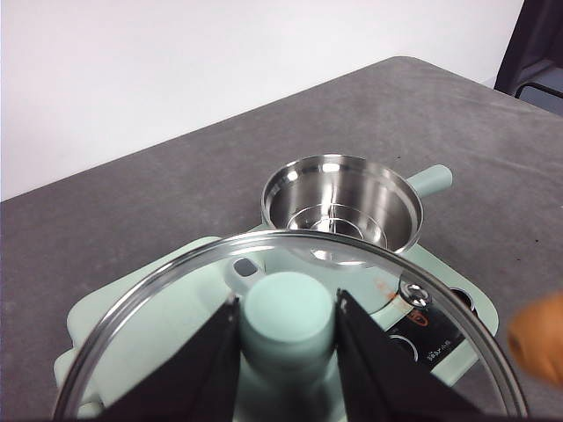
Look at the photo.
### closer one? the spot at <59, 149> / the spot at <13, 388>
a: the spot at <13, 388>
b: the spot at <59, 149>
a

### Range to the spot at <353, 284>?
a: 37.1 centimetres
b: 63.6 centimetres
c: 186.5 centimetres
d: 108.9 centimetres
a

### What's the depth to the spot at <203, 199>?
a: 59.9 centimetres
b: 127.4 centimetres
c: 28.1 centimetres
a

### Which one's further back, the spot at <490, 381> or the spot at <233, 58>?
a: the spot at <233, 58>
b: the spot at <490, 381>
a

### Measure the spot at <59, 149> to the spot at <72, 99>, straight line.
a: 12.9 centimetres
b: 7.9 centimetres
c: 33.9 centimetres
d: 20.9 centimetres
b

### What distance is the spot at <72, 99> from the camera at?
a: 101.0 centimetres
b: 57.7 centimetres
b

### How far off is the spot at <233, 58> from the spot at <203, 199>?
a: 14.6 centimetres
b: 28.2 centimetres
b

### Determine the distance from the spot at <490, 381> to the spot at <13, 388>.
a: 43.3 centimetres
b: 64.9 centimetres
a

